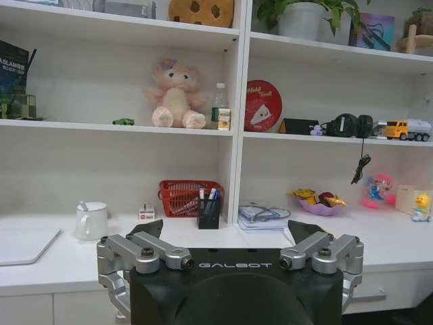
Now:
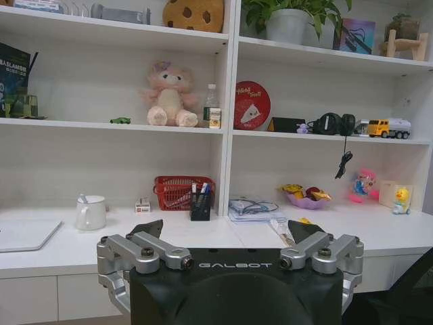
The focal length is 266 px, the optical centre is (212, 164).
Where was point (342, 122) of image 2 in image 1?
[359, 123]
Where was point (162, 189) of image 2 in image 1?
[168, 194]
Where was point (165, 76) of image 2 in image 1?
[171, 74]
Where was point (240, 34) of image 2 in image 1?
[251, 30]
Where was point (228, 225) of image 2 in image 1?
[238, 233]
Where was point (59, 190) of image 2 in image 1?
[59, 195]
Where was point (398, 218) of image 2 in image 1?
[418, 225]
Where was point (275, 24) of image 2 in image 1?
[288, 18]
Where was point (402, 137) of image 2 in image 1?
[422, 139]
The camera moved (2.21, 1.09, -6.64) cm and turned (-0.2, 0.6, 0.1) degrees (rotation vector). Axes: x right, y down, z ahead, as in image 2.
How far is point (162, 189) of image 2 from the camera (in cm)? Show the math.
In image 1: (168, 194)
Lens distortion: small
Without the rotation = (168, 194) rotated by (0.2, -0.6, -0.1) degrees = (165, 193)
Disparity in y = 193 - 189 = 4 px, too small to triangulate
Estimated depth ≈ 105.9 cm
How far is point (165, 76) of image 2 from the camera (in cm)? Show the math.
In image 1: (171, 74)
Lens distortion: small
Without the rotation = (171, 74) rotated by (0.2, -0.6, -0.1) degrees = (168, 73)
Disparity in x = 168 - 165 = 3 px, too small to triangulate
Estimated depth ≈ 107.1 cm
